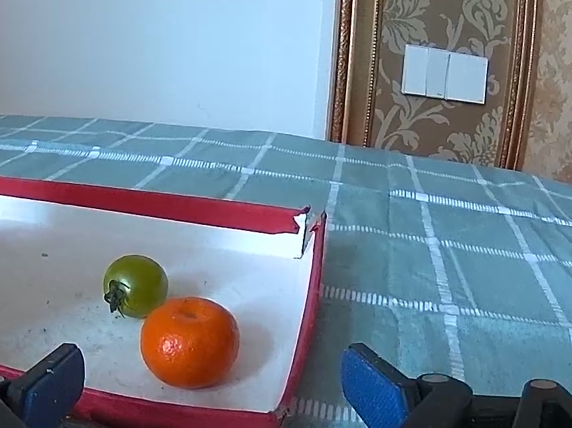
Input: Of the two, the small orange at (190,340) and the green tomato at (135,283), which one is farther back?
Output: The green tomato is further.
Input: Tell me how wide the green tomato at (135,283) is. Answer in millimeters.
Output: 33mm
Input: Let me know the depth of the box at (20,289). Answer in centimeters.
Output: That's 28.1cm.
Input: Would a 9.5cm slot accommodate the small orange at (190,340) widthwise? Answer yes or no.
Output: yes
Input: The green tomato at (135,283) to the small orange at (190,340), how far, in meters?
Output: Around 0.060m, point to point.
